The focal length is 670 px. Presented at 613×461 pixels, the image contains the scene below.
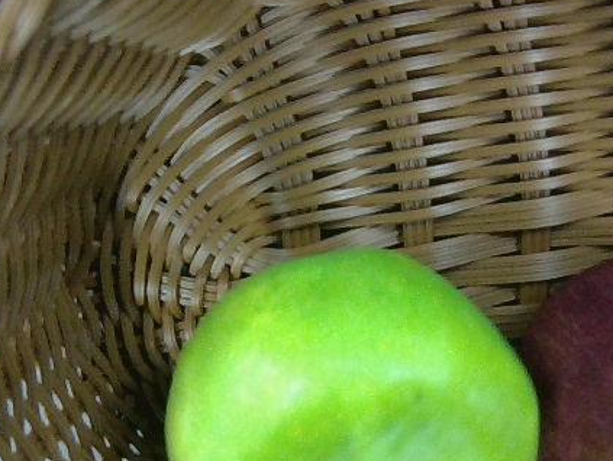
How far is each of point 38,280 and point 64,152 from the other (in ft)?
0.108

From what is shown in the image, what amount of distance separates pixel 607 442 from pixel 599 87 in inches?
3.74

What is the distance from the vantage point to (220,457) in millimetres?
127

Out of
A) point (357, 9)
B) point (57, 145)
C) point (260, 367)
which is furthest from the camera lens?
point (357, 9)

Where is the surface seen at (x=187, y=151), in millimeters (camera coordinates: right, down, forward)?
(-31, -21, 177)

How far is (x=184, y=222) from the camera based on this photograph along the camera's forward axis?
0.599 ft

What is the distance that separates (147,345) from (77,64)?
87 mm

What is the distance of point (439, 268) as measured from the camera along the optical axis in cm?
19.0

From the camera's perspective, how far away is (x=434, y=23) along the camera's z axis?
17.4 centimetres

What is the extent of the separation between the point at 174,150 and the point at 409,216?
0.214ft

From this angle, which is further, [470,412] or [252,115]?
[252,115]

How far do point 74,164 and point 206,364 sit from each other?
5.9 centimetres

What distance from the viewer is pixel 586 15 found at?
0.177 meters

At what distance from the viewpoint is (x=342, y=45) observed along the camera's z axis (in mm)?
173

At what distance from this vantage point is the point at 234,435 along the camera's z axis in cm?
12.6

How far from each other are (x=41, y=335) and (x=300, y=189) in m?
0.075

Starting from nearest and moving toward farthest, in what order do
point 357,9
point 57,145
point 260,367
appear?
point 260,367
point 57,145
point 357,9

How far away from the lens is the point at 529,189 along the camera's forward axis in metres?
0.186

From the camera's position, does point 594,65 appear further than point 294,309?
Yes

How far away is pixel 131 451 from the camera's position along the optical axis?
0.191 metres

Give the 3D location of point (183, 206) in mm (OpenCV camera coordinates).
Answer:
(-33, -6, 182)

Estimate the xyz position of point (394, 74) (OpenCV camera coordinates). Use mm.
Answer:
(23, -40, 174)
